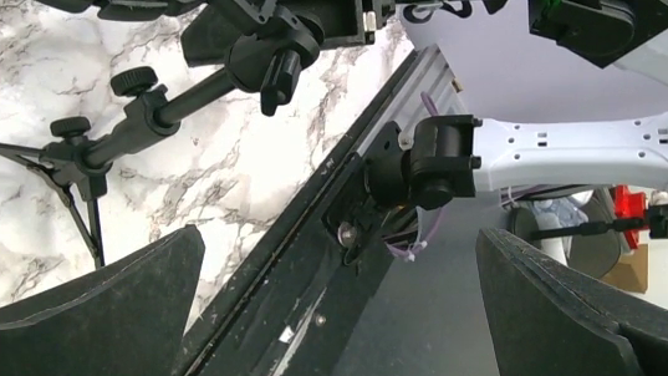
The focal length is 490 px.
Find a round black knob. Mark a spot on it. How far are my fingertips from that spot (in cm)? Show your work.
Where the fingertips would meet: pixel (341, 241), depth: about 14.9 cm
Round black knob: pixel (133, 81), depth: about 23.8 cm
Forward = object depth - fingertip depth = 23.8 - 14.9 = 8.9 cm
Right of the fingertips: about -10.6 cm
Down from the fingertips: about -6.7 cm
Straight-line distance = sqrt(forward^2 + right^2 + down^2) = sqrt(8.9^2 + (-10.6)^2 + (-6.7)^2) = 15.4 cm
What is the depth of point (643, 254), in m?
2.699
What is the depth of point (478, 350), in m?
0.706
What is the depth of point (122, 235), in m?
0.365
